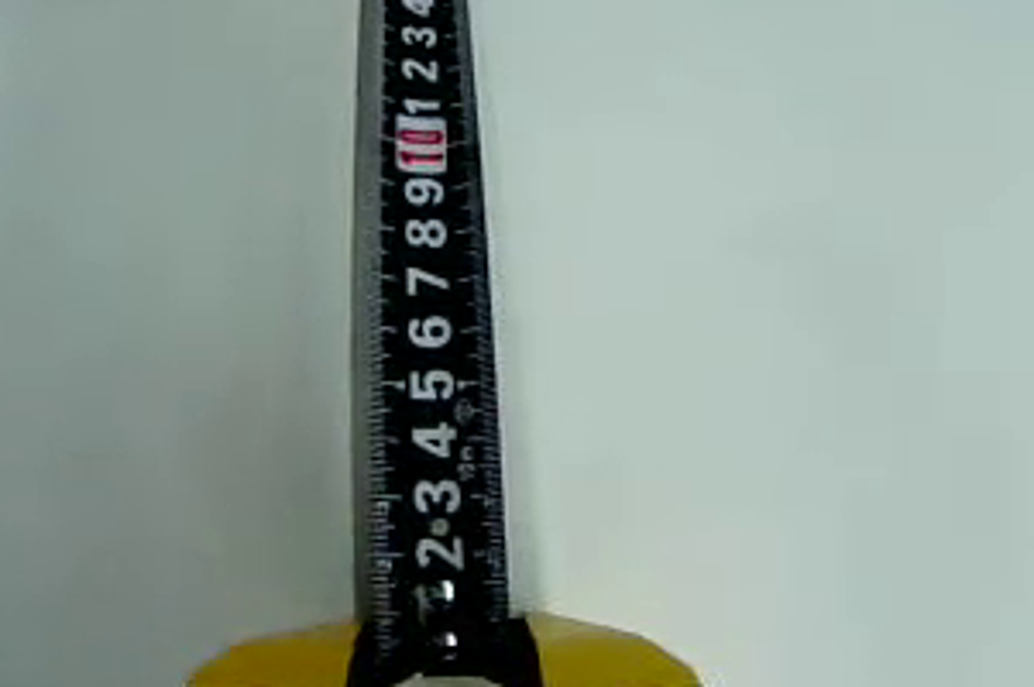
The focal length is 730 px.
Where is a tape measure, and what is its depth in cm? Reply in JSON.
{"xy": [437, 561], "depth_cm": 11.2}
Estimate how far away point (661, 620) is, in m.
0.124
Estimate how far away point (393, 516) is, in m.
0.114
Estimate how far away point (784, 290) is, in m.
0.146
